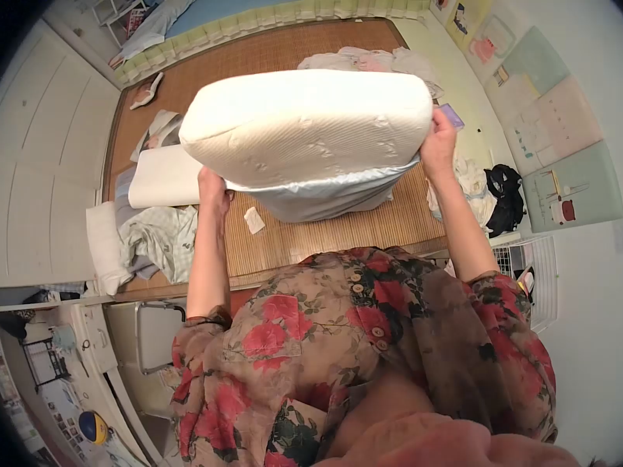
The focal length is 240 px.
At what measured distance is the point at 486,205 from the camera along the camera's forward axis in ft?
2.582

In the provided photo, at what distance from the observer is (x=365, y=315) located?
0.759 feet

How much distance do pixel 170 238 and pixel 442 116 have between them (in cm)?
101.0

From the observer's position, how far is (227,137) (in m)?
0.261

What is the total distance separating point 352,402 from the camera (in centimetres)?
14.9

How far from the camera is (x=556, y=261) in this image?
1.822ft

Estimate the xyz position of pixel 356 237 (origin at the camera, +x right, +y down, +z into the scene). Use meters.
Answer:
(0.171, 0.015, 0.910)

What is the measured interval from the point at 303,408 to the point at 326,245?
2.575 ft

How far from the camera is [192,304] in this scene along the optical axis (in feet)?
1.230

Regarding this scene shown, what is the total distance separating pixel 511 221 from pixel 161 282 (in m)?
1.586

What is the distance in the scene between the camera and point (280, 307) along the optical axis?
26.0cm

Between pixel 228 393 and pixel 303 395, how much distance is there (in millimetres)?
69

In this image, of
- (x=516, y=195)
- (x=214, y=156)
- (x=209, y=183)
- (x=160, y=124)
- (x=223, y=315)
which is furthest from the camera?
(x=160, y=124)

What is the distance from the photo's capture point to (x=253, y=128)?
25.9 centimetres

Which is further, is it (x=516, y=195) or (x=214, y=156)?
(x=516, y=195)

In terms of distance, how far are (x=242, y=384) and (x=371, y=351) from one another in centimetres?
12.6

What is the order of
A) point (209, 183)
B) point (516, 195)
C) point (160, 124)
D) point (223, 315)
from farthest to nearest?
point (160, 124)
point (516, 195)
point (209, 183)
point (223, 315)

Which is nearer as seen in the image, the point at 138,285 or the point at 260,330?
the point at 260,330

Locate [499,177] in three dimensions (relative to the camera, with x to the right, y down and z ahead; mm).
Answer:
(812, -258, 792)

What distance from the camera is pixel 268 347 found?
22.2 cm

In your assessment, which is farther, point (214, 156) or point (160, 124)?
point (160, 124)

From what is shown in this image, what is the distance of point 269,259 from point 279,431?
813mm

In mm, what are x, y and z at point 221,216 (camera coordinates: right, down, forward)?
(-169, -32, 425)
